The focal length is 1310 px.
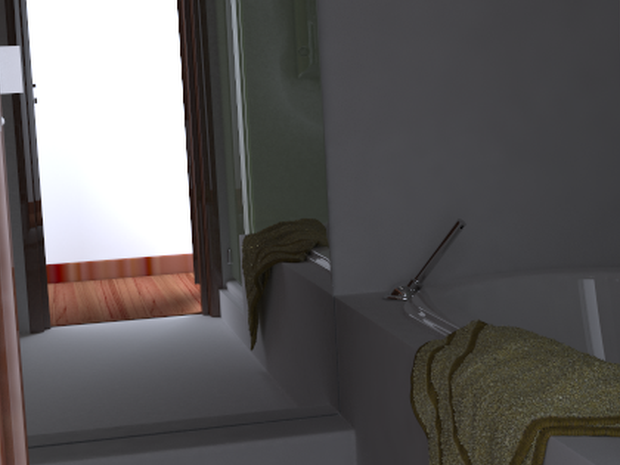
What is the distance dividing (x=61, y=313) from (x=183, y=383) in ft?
1.20

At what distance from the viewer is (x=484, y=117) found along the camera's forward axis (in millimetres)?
3569

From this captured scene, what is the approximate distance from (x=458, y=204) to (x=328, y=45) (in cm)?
56

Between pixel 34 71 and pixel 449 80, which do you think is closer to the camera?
pixel 34 71

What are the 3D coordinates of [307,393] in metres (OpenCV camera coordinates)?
(-0.01, 0.43, 3.52)

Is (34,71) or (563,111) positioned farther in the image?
(563,111)

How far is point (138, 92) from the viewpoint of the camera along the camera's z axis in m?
3.35

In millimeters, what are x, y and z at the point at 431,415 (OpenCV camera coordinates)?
(234, 351, 2508)

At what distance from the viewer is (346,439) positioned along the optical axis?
3387 millimetres

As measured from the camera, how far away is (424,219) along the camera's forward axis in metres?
3.56

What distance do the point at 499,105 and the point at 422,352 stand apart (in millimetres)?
1123

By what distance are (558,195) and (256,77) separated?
3.00ft

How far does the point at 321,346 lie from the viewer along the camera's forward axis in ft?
11.5

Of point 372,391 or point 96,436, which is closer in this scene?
point 372,391

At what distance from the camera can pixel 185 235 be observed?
3.41m

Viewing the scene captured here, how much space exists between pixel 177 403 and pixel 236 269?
38 cm

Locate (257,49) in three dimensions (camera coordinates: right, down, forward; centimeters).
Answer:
(-14, -48, 341)

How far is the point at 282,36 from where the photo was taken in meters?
3.41

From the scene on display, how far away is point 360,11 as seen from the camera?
137 inches

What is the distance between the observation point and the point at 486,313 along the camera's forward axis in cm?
341

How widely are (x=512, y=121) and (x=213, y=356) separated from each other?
3.40ft
